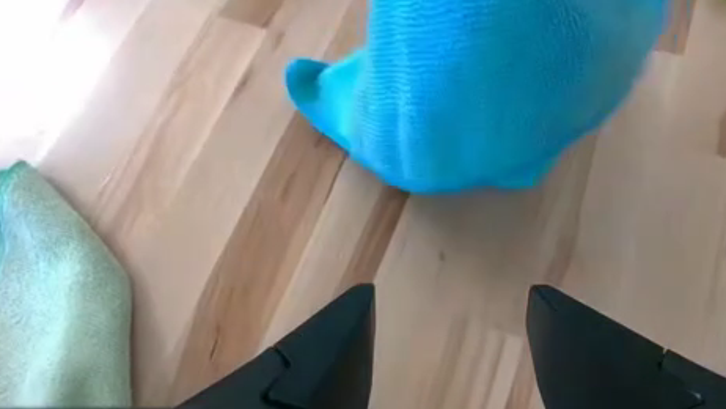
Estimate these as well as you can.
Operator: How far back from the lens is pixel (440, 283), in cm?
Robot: Roughly 27.8 cm.
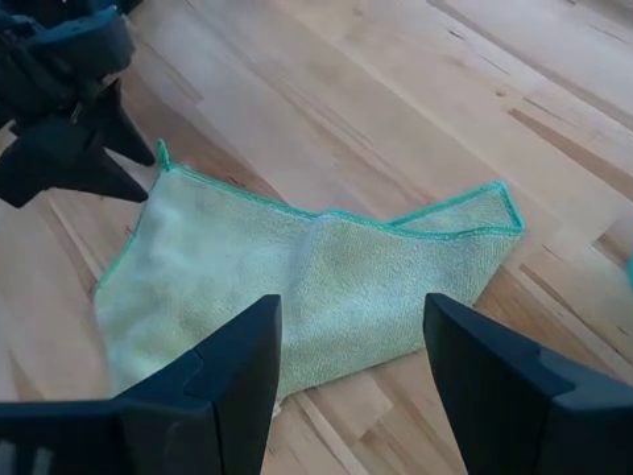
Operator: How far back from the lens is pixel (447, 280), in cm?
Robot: Roughly 31.4 cm.
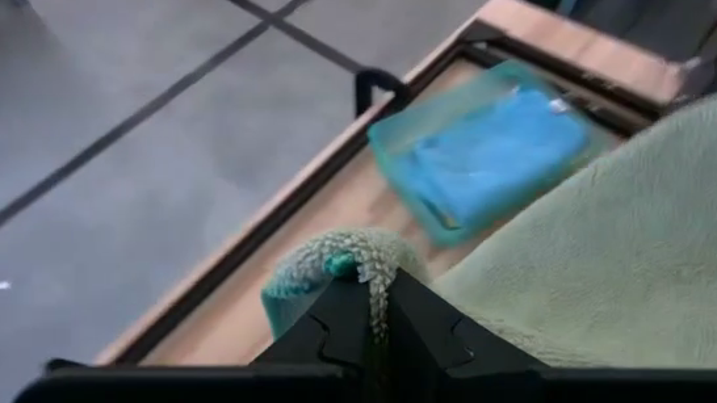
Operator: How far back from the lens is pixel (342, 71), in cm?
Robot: Roughly 195.9 cm.
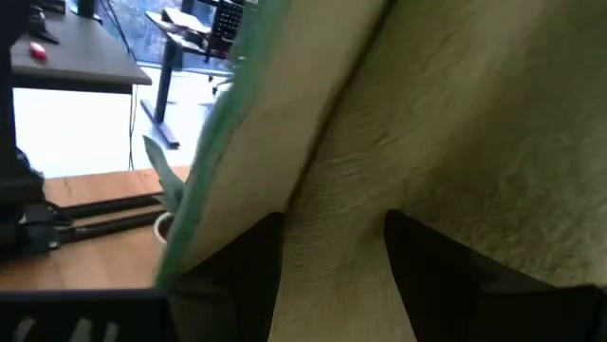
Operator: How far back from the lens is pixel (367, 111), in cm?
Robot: Roughly 9.6 cm.
